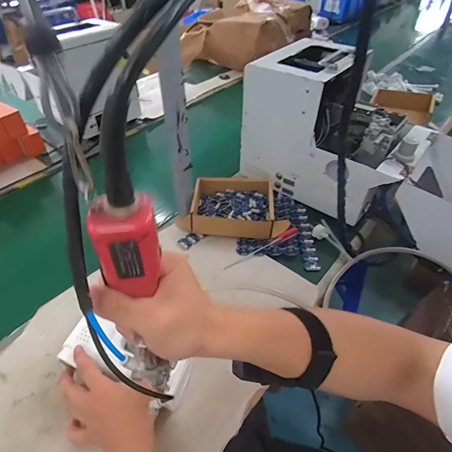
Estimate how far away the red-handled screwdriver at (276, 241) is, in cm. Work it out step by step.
Opposite edges: (224, 268), (298, 231)
Real size across the view ≈ 16.1 cm
Size in the image = √((298 - 224)² + (268 - 231)²) = 83 px
Focal length ≈ 320 px
Distance = focal length × real size / size in the image = 320 × 16.1 / 83 = 62.1 cm
